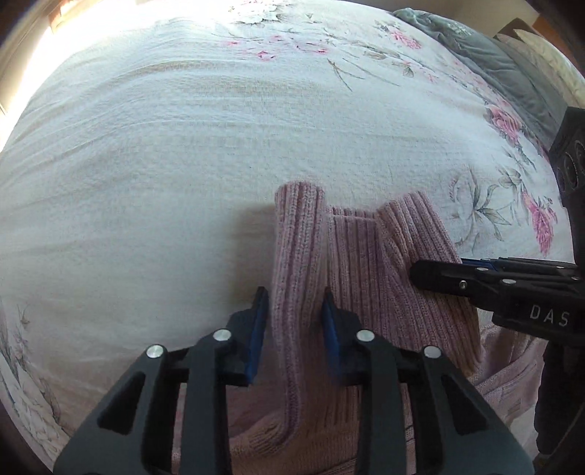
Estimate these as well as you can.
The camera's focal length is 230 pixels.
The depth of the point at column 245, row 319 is nine centimetres.
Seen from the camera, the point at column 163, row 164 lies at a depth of twelve centimetres.
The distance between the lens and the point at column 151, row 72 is fifteen centimetres.
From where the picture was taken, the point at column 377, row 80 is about twenty centimetres away.
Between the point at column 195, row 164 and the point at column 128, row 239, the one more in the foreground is the point at column 128, row 239.
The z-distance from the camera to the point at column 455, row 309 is ten centimetres.
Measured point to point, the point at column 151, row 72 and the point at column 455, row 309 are thirty-four centimetres apart.
